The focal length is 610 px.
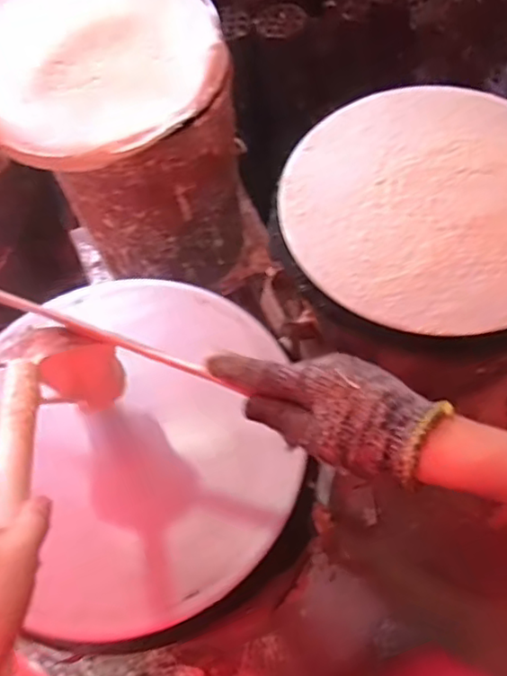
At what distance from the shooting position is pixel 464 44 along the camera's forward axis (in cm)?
175.3

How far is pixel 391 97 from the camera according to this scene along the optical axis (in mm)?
835

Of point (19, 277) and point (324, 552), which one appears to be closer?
point (324, 552)

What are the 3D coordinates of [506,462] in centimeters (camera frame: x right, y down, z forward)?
(14.9, 7.4, 34.6)

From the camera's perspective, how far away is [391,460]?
1.176 ft

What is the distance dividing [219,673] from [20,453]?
1.054m

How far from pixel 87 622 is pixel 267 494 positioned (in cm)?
19.9

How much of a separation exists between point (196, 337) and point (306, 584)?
0.828 meters

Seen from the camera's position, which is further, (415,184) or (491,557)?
(491,557)

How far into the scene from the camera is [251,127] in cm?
132.0

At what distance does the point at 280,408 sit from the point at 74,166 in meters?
0.540

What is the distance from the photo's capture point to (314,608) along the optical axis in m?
1.266

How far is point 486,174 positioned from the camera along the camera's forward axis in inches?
29.08

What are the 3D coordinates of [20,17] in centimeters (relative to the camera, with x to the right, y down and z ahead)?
(-32.0, -44.0, 93.2)

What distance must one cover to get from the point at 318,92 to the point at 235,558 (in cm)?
104.8

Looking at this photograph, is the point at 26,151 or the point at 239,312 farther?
the point at 26,151

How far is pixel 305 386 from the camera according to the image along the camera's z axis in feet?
1.259

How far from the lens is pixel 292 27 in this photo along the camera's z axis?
1226mm

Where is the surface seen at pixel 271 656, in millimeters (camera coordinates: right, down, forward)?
(37, 673, 1233)

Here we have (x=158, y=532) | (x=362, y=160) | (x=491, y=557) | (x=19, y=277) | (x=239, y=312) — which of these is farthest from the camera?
(x=19, y=277)

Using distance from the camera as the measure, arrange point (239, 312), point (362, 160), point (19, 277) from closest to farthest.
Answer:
point (239, 312) → point (362, 160) → point (19, 277)

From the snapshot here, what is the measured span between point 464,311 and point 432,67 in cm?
152.3

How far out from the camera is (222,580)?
548 mm
